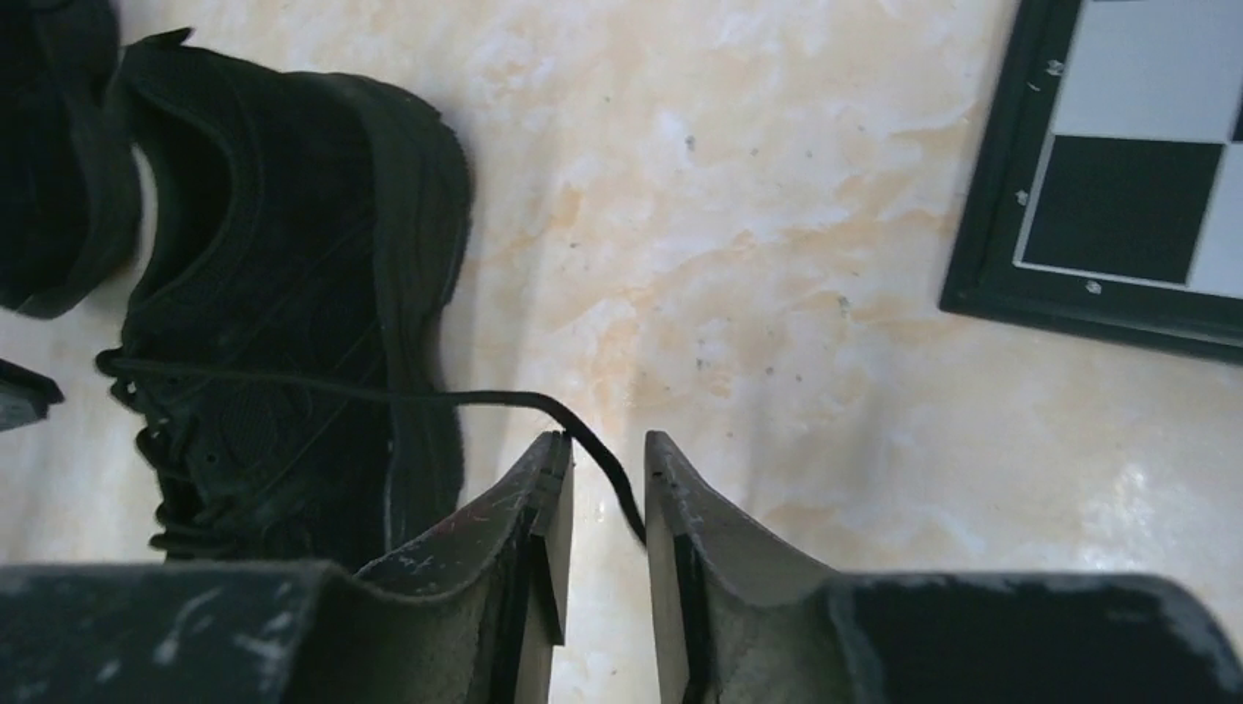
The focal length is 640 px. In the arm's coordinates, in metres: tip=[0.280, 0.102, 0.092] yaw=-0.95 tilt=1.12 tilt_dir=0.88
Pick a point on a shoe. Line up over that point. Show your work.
Shoe: at (308, 162)
Going straight down, the gripper lands at: (717, 454)
Gap right in the image ≈ -0.120 m
Gap up in the image ≈ 0.101 m
Image right, in the arm's axes = (cos(yaw), sin(yaw)) = (cos(-0.95), sin(-0.95)) = (0.582, -0.813)
Image up, in the arm's axes = (-sin(yaw), cos(yaw)) = (0.813, 0.582)
Move = gap right · image right + gap up · image up = -0.120 · (0.582, -0.813) + 0.101 · (0.813, 0.582) = (0.012, 0.156) m
Target = tip + move = (0.280, 0.102) + (0.012, 0.156) = (0.292, 0.258) m
Length of the move = √(0.012² + 0.156²) = 0.156 m
Lined up before moving (within 0.02 m)? 0.156 ≥ 0.02, so no
